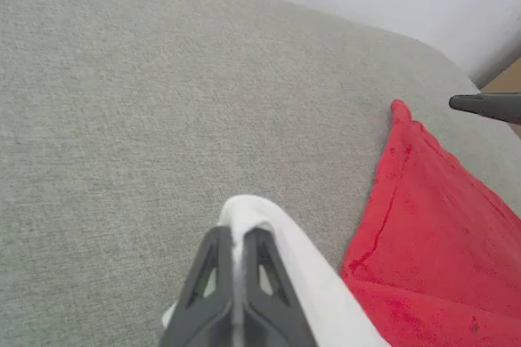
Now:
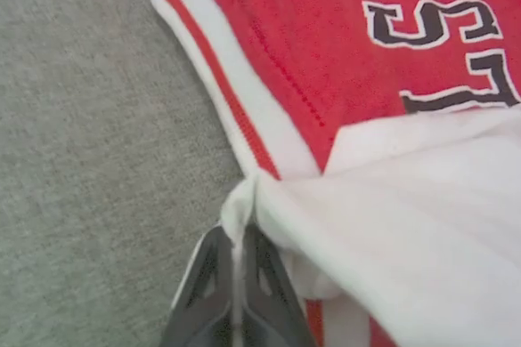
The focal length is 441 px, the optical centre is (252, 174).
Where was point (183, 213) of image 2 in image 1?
[1, 193]
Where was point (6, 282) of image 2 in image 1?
out of view
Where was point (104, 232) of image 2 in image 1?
out of view
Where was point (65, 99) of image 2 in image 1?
out of view
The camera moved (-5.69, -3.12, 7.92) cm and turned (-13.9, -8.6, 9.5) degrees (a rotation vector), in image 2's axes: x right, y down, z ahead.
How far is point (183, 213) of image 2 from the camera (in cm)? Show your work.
Same point in image 1: (1, 193)
Lens distortion: small
Without the rotation = (1, 193) rotated by (13.9, 8.6, -9.5) degrees = (78, 121)
Parallax in x = 78 - 183 = -105 px
Pixels from centre = 78 - 252 = -174 px
Depth = (focal length * move right - pixels from centre * move ahead) / parallax = (441 * (-5.69) - (-174) * 7.92) / (-105) = (-2509.29 - (-1378.08)) / (-105) = -1131.21 / (-105) = 10.8 cm
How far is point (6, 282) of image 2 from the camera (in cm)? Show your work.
Same point in image 1: out of view, so can't triangulate
Depth ≈ 8.8 cm
